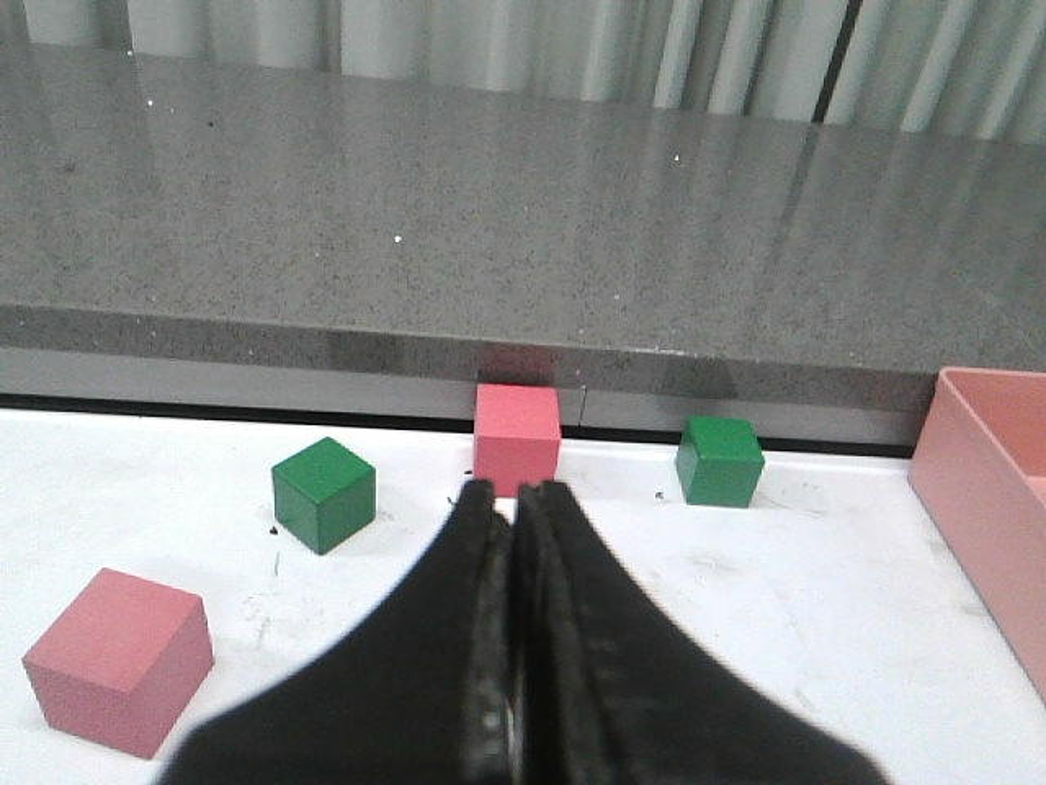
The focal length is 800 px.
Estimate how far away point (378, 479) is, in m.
0.591
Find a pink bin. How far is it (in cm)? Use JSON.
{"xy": [978, 465], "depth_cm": 55.7}
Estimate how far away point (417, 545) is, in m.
0.544
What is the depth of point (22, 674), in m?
0.439
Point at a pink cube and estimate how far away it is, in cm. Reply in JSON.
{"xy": [118, 666], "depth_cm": 38.7}
